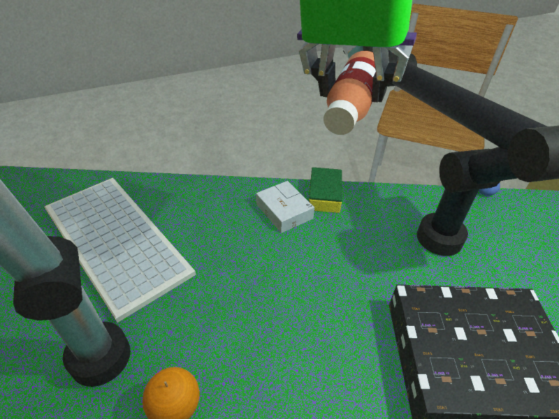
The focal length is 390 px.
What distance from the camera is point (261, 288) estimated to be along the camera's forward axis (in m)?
0.60

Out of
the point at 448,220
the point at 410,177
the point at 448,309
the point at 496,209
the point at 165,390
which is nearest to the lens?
the point at 165,390

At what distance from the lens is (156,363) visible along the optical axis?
51.1 cm

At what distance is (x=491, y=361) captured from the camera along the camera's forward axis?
46.5cm

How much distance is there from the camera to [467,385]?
1.456 ft

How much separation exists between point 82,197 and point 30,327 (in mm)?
257

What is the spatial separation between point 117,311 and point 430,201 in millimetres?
583

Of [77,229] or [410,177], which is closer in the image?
[77,229]

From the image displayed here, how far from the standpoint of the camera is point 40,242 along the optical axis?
0.35 meters

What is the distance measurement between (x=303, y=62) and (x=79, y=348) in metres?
0.40

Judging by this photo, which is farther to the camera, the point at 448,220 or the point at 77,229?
the point at 77,229

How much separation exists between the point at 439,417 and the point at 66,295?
41.5 centimetres

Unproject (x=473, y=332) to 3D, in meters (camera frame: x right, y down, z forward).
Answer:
(0.247, 0.156, 0.493)

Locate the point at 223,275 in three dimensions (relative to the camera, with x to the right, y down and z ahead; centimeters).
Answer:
(-8.9, 10.5, 61.6)

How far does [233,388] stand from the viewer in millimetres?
489

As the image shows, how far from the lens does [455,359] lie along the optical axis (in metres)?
0.47

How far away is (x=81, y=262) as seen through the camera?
2.006 feet

